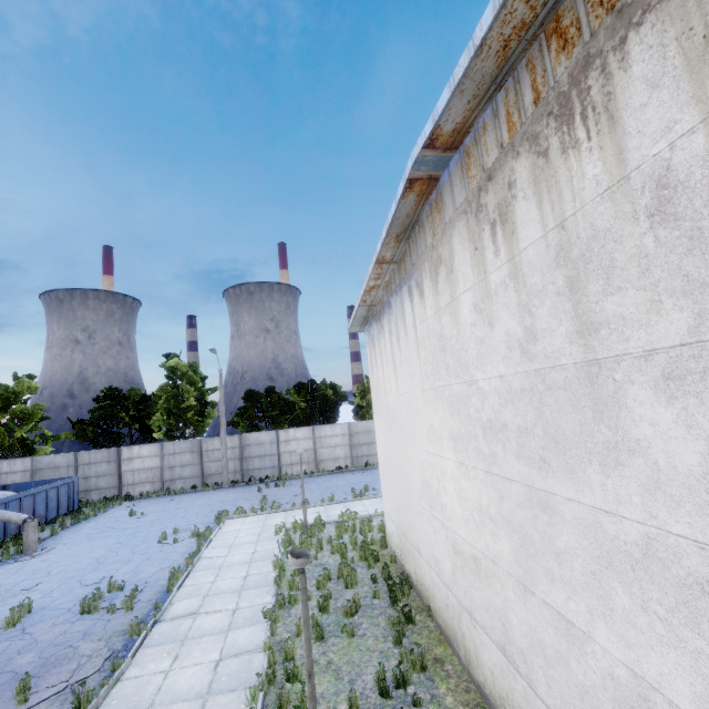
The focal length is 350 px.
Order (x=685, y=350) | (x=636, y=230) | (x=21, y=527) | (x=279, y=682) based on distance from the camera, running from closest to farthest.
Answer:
(x=685, y=350), (x=636, y=230), (x=279, y=682), (x=21, y=527)

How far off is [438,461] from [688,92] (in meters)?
6.24

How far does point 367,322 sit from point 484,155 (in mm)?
8524

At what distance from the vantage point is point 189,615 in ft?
31.0

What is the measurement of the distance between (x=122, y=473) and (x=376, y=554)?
2308cm

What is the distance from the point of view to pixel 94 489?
26.0m

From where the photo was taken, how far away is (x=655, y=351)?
2682 millimetres

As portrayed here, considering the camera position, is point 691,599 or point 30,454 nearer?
point 691,599

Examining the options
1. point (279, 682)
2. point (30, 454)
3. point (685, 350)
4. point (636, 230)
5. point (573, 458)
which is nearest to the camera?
point (685, 350)

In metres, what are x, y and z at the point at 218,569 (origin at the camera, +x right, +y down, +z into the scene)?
(-4.67, 7.41, 12.20)

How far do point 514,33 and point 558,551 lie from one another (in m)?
5.40

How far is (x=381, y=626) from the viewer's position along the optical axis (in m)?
8.23

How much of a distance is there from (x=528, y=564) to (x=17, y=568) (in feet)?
63.8

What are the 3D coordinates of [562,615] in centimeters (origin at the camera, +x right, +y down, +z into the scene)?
(229, 288, 392)

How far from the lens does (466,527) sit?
611cm

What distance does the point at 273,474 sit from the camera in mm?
27438

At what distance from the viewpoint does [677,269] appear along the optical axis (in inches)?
97.8

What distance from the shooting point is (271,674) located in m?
7.08

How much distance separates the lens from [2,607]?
11008mm

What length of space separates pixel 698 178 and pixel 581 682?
4.79 m

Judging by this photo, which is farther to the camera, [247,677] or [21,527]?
[21,527]

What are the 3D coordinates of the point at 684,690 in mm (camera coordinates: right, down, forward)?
(2475, 2525, 2662)

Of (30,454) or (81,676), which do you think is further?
(30,454)
